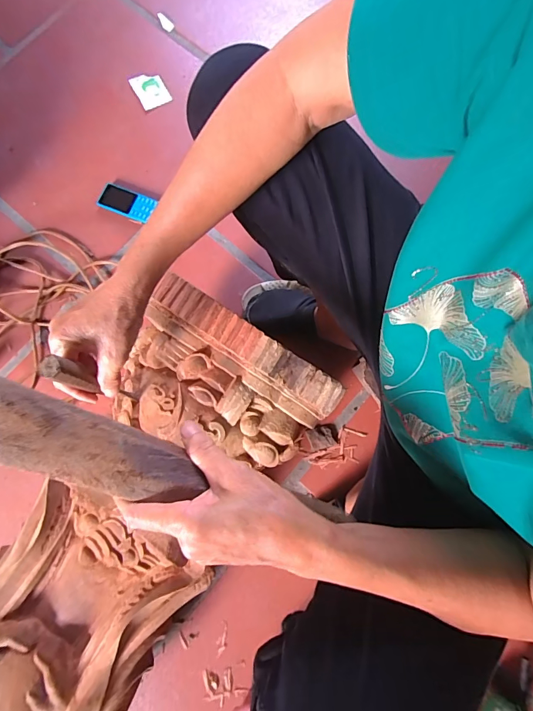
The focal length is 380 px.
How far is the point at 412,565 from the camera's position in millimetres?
277

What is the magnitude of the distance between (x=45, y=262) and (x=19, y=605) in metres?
0.561

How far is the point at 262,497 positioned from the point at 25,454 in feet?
0.508

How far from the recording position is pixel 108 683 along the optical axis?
466 millimetres

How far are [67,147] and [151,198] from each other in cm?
20.7

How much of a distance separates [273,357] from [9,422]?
11.25 inches

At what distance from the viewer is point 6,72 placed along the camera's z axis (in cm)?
78.3

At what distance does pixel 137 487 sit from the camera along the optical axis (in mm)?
262

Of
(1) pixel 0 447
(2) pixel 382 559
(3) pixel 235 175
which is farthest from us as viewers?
(3) pixel 235 175

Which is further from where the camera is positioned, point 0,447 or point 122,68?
point 122,68

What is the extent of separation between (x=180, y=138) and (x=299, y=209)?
52.6 centimetres

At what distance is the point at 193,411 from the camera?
458mm

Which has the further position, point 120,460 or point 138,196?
point 138,196

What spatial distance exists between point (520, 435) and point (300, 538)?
0.499 feet

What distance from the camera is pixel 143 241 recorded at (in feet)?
1.069

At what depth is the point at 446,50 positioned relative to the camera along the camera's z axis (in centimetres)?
18.6

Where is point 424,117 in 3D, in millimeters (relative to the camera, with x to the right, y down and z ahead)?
(91, -137, 216)

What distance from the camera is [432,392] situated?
1.109 ft

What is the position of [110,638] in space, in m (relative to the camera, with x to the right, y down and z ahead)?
(-0.192, 0.349, 0.467)

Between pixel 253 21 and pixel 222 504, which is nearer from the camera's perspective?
pixel 222 504

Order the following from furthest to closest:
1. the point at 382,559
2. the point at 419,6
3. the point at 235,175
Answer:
the point at 235,175 > the point at 382,559 > the point at 419,6

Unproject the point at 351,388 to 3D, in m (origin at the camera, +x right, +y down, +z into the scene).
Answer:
(0.150, 0.059, 0.668)

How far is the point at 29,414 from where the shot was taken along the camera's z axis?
0.237m
